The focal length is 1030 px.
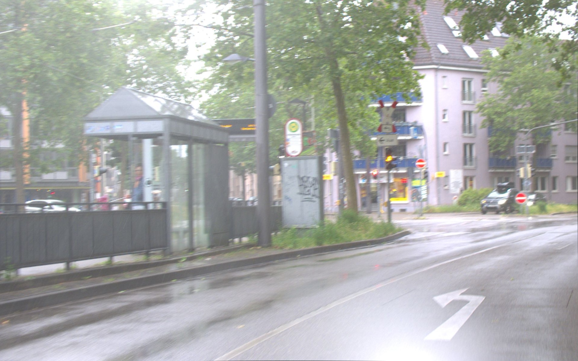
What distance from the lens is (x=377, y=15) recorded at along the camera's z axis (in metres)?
32.7

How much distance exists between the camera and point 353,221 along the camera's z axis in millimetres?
32452

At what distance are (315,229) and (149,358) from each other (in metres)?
18.3

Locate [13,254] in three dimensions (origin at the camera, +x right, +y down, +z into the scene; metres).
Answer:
(-3.57, 1.00, 13.46)

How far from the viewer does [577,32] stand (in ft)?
106

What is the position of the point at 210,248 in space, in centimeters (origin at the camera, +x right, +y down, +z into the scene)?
(-155, 143, 2074)

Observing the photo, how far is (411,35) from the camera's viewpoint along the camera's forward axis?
3252 cm

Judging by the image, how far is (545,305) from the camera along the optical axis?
11.8 metres

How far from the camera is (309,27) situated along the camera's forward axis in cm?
3009

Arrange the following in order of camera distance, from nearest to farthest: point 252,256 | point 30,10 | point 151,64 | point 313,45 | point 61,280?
point 61,280, point 252,256, point 313,45, point 30,10, point 151,64

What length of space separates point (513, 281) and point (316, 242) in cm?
1049

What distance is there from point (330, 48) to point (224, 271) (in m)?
14.7

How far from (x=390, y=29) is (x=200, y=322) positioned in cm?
2452

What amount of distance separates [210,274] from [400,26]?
16.8 meters

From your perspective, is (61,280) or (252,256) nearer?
(61,280)

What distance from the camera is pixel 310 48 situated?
31845 mm

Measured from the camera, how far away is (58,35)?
47.5 m

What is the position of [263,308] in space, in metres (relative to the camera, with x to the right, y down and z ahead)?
(-0.27, 1.49, 11.78)

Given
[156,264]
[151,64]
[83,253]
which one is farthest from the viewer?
[151,64]

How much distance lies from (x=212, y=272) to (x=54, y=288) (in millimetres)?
5048

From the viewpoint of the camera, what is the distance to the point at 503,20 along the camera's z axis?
86.7 ft

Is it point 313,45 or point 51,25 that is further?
point 51,25

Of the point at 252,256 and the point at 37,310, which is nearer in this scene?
the point at 37,310
